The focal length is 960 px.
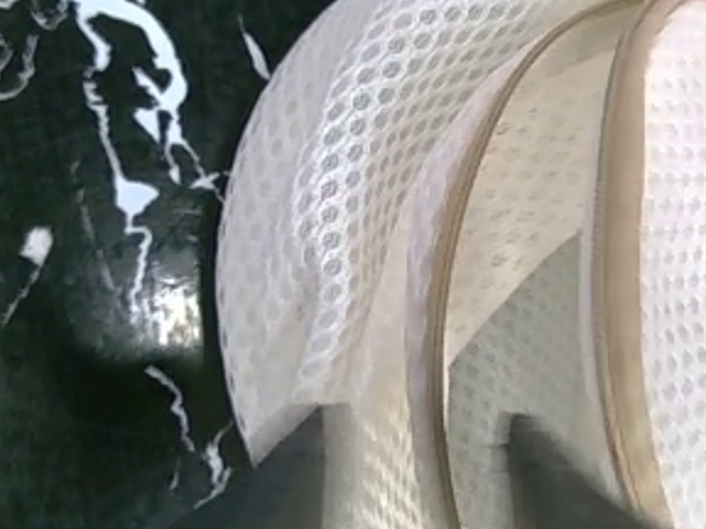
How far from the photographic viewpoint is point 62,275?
19.2cm

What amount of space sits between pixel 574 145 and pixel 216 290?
0.079m

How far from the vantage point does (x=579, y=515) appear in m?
0.100

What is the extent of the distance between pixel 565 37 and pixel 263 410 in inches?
3.55

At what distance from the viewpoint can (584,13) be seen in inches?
7.00

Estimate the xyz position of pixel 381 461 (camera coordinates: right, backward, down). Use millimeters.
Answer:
(5, -158, 33)

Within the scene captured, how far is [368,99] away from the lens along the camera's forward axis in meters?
0.175

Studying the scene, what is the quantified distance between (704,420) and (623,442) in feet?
0.078

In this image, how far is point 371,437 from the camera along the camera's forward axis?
0.160 meters

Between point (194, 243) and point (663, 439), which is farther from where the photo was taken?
point (194, 243)

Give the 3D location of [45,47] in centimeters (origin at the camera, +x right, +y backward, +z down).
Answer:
(-5.9, -19.2, -4.2)

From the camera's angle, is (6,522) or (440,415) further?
(6,522)

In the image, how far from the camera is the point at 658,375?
14.8cm

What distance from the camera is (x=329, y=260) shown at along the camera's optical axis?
0.556 feet

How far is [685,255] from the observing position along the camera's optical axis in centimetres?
15.9

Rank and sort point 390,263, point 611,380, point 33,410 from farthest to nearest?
point 33,410
point 390,263
point 611,380

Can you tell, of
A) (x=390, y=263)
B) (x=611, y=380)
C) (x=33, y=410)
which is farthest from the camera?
(x=33, y=410)

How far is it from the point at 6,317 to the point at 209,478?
0.171 ft

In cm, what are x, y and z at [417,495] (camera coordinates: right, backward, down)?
(1.1, -15.5, 3.8)

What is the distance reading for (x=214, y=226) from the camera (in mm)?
203

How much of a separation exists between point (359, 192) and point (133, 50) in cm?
6.0

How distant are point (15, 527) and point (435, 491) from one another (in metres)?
0.089

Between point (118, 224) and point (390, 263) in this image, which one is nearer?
point (390, 263)
